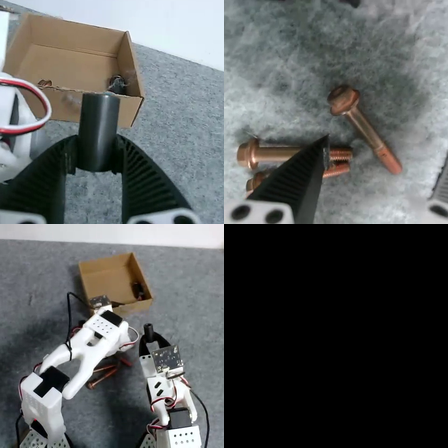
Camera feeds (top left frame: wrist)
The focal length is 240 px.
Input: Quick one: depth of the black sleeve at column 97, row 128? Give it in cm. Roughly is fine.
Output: Close to 12 cm.
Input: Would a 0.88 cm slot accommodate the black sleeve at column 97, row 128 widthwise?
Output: No
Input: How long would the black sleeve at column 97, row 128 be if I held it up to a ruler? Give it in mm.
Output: It's 39 mm long.
